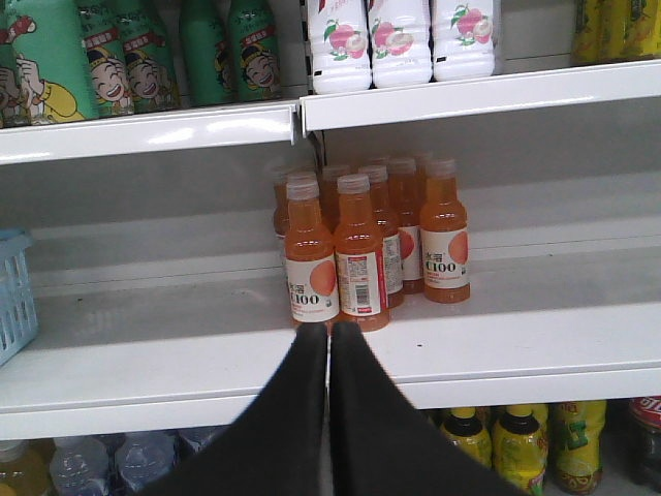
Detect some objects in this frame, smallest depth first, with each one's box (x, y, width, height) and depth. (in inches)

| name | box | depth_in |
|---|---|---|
| green bottle | [5, 0, 93, 125] | 19.2 |
| white bottle | [432, 0, 68, 81] | 20.3 |
| white bottle | [368, 0, 64, 88] | 20.4 |
| white bottle | [307, 0, 65, 94] | 20.5 |
| green bottle | [76, 0, 58, 118] | 22.6 |
| orange juice bottle | [285, 178, 55, 149] | 24.5 |
| orange juice bottle | [334, 174, 56, 158] | 24.6 |
| yellow bottle | [492, 404, 55, 92] | 24.9 |
| white bottle | [50, 436, 59, 60] | 26.3 |
| white bottle | [116, 431, 59, 63] | 26.3 |
| orange juice bottle | [358, 164, 46, 144] | 26.5 |
| orange juice bottle | [320, 164, 30, 69] | 26.8 |
| orange juice bottle | [420, 159, 50, 145] | 26.9 |
| green bottle | [228, 0, 53, 101] | 27.6 |
| yellow bottle | [552, 400, 54, 95] | 27.8 |
| green bottle | [179, 0, 54, 106] | 28.4 |
| orange juice bottle | [387, 158, 37, 137] | 28.5 |

